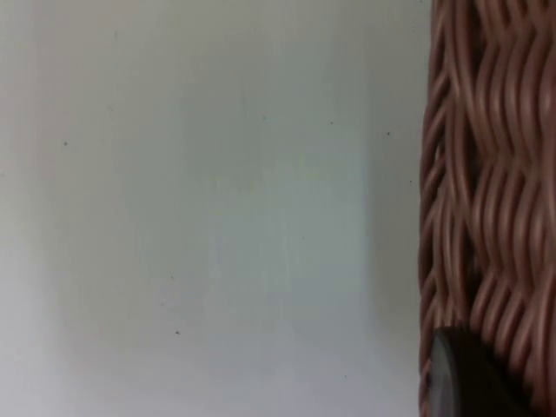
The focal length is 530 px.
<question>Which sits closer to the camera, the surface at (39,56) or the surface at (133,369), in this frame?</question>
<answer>surface at (39,56)</answer>
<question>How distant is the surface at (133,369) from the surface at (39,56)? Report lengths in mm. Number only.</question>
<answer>132</answer>
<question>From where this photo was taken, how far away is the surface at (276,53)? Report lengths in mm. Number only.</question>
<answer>231</answer>
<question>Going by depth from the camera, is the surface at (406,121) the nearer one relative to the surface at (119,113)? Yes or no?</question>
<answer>No.</answer>
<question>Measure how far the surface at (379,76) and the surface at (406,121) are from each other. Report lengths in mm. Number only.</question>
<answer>27</answer>
